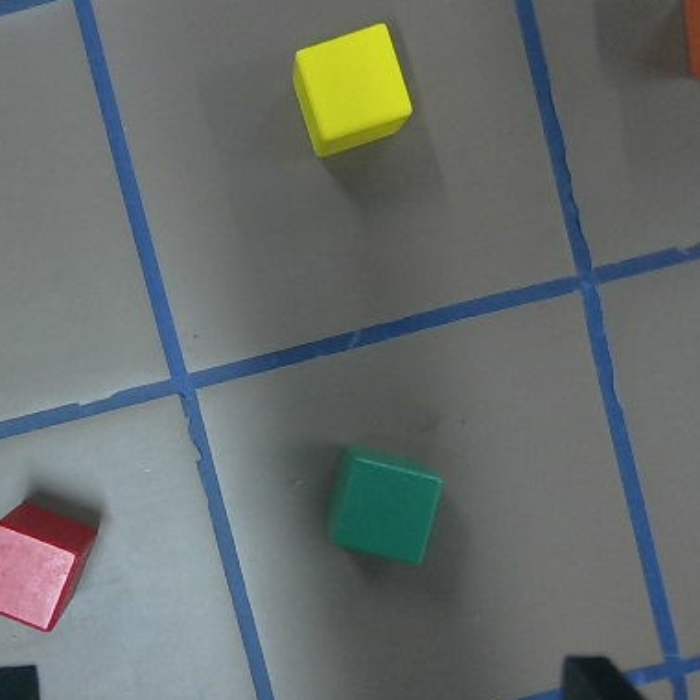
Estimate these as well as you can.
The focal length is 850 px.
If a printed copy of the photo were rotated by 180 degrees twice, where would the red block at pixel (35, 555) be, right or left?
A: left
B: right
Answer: A
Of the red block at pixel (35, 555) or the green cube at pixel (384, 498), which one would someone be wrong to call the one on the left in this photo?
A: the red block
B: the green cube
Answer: B
